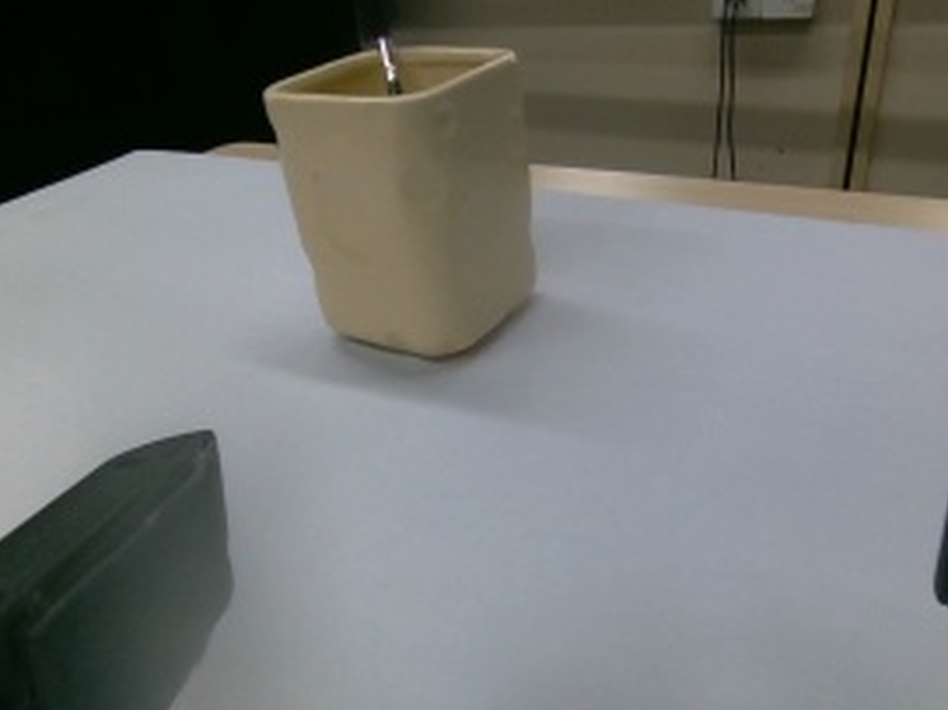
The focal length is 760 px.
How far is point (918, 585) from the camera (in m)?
0.202
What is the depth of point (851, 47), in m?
1.296
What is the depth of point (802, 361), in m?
0.296
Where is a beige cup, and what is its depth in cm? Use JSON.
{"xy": [404, 166], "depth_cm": 26.8}
